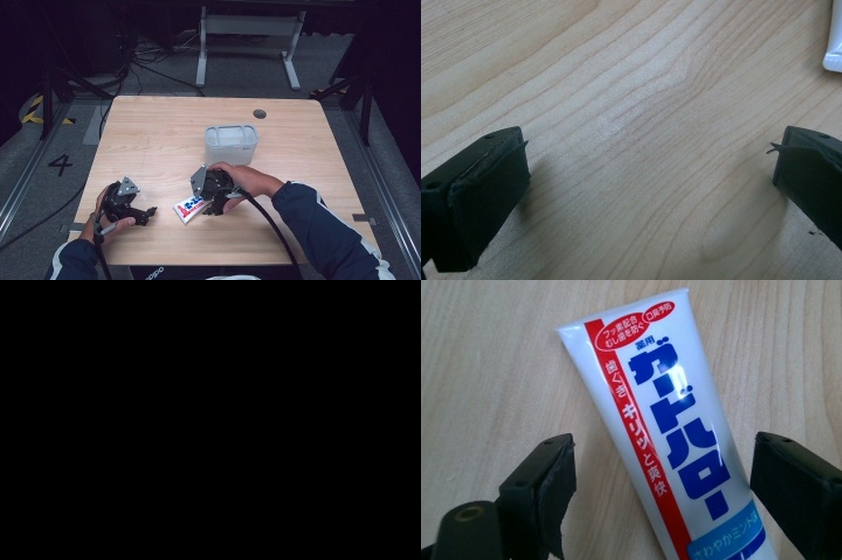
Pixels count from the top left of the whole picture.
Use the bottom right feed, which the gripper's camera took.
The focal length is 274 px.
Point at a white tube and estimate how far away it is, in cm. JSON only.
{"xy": [670, 436], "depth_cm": 10.4}
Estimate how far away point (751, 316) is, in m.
0.14
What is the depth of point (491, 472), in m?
0.12
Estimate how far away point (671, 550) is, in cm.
10.9
